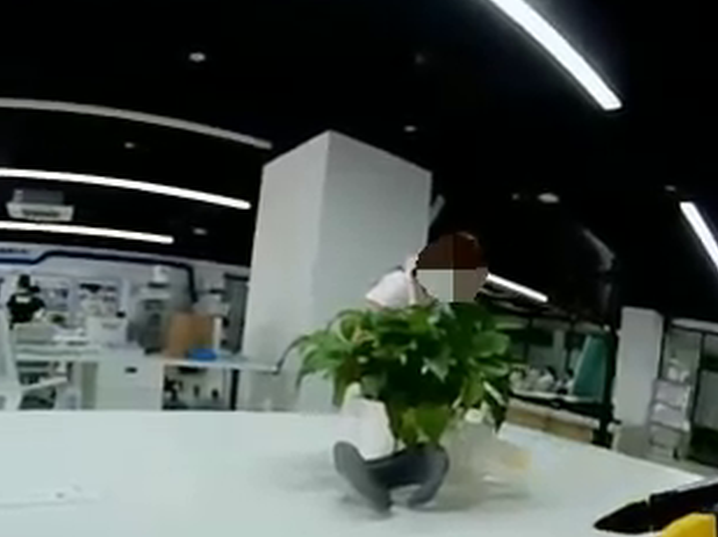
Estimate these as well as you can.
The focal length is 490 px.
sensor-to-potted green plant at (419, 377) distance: 69 cm
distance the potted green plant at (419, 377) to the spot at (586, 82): 203 cm
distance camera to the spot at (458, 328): 75 cm
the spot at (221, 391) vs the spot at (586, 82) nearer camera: The spot at (586, 82)
